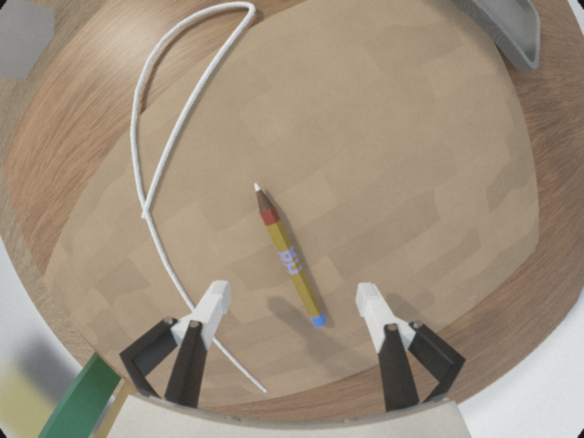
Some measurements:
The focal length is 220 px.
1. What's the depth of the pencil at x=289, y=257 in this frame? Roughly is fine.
15 cm
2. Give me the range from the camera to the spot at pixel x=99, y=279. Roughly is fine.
17 cm
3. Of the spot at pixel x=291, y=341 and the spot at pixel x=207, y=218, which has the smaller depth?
The spot at pixel x=207, y=218
